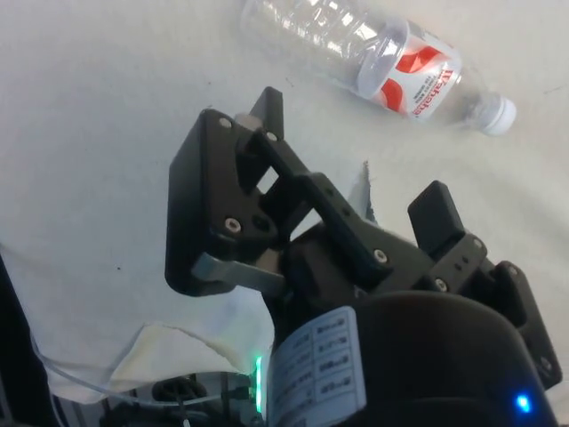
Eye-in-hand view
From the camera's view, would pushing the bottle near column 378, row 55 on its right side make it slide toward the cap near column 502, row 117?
no
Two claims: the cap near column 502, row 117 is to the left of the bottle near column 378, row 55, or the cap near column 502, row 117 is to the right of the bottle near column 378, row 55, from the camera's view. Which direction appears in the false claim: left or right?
left
